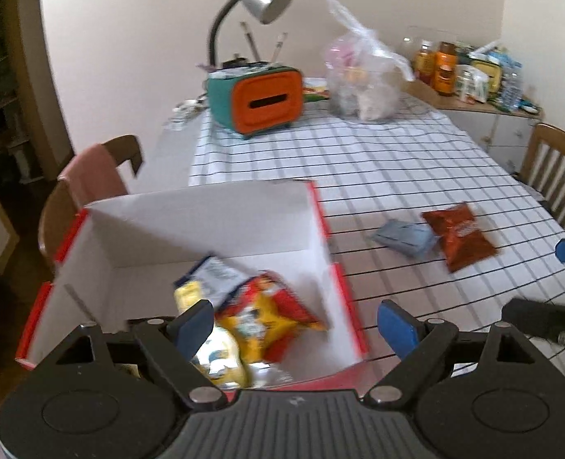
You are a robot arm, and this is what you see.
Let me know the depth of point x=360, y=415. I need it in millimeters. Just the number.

53

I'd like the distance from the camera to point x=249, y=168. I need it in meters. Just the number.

0.565

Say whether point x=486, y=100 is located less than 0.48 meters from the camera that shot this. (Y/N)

N

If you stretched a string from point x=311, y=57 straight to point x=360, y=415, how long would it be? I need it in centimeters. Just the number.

111.4

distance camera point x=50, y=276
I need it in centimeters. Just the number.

134.2

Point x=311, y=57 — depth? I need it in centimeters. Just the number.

95.9

